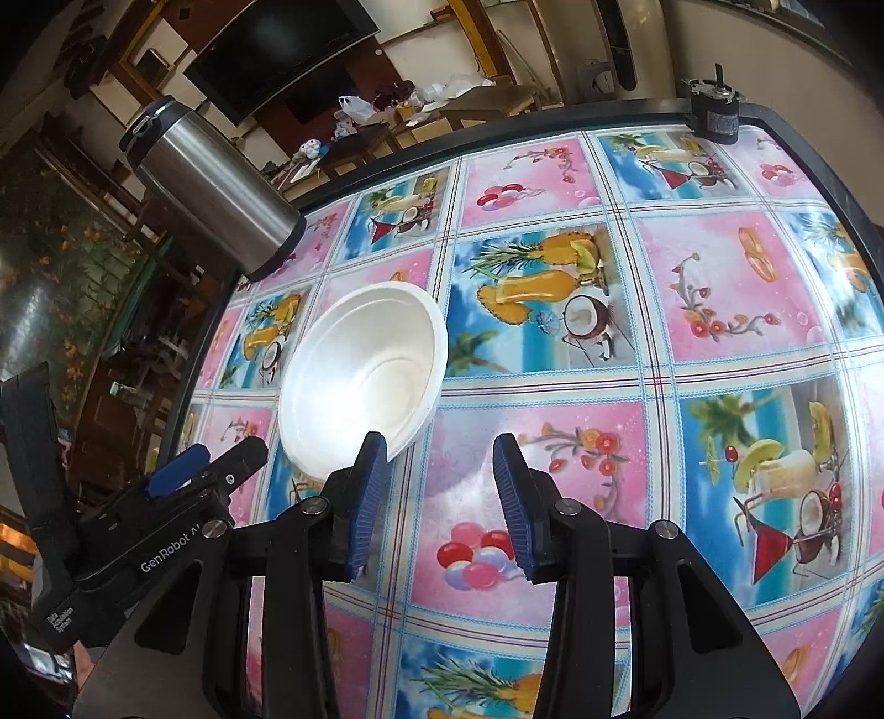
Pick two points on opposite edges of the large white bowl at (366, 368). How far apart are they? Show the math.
True size ≈ 12.7 cm
Edge pixels: (308, 474), (420, 288)
Size in pixels = √((420 - 308)² + (474 - 288)²) = 217 px
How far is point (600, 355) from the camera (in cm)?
18.6
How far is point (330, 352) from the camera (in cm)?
23.6
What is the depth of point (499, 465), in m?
0.11
